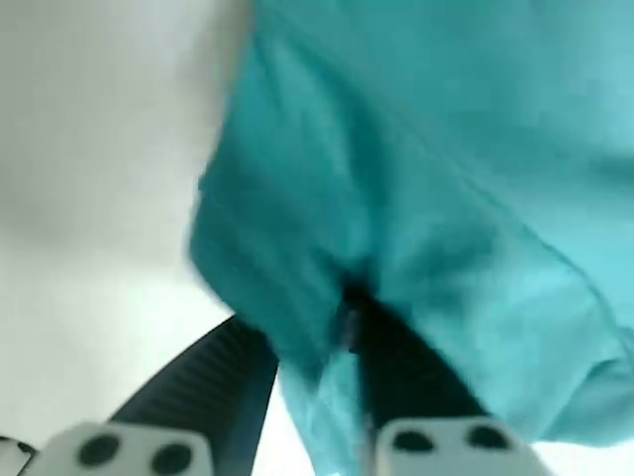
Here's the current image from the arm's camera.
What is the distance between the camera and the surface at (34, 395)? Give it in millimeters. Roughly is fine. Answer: The surface at (34, 395) has a depth from the camera of 151 mm.
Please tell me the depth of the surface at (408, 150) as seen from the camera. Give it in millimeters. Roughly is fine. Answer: Looking through the camera, the surface at (408, 150) is about 101 mm away.
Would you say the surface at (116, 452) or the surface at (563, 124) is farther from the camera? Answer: Of the pair the surface at (116, 452) and the surface at (563, 124), the one farther out is the surface at (563, 124).
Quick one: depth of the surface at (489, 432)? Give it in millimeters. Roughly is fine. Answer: From the lens, the surface at (489, 432) is about 77 mm away.
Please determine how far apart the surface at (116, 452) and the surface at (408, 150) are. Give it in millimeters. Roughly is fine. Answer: The actual distance between the surface at (116, 452) and the surface at (408, 150) is close to 81 mm.
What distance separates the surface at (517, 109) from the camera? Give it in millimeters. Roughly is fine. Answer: Seen from the camera, the surface at (517, 109) lies at a depth of 95 mm.
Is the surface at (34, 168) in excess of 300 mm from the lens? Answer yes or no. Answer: no
